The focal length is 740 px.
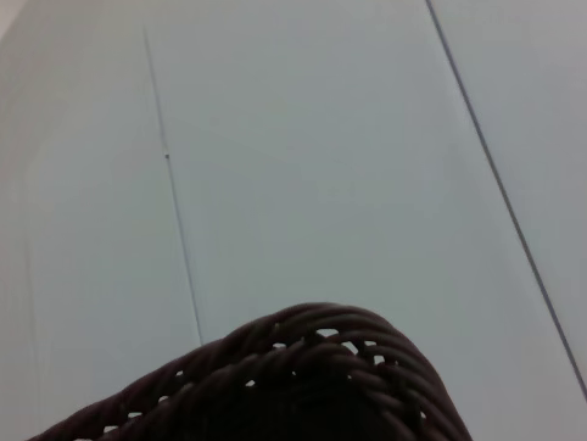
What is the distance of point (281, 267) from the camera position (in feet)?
2.330

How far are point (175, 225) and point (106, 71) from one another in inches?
12.72

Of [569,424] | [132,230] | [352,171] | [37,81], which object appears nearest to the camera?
[569,424]

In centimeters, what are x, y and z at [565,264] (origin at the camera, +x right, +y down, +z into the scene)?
(18.9, 3.1, 51.3)

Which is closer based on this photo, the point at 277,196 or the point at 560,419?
the point at 560,419

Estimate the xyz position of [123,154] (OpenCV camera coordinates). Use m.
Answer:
(-0.223, -0.087, 0.973)

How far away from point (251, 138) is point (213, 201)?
83mm

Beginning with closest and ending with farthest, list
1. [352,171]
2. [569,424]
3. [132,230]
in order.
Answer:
[569,424], [352,171], [132,230]

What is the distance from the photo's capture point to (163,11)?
980mm

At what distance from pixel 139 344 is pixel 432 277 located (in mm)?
405

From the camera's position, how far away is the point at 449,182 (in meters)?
0.595

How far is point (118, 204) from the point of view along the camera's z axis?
952 millimetres

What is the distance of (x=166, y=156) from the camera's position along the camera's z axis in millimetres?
900

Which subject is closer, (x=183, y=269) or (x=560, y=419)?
(x=560, y=419)

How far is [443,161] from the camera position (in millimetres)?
604

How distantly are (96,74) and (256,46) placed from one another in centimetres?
35.2

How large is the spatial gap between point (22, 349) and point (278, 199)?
0.525 metres

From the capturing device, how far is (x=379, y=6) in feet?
2.287

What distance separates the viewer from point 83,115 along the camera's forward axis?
107.7cm

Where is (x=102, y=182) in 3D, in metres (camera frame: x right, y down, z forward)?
(-0.255, -0.051, 0.993)

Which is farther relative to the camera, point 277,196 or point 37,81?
point 37,81

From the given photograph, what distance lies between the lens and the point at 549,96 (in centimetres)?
54.6

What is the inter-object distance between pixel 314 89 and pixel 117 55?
421mm
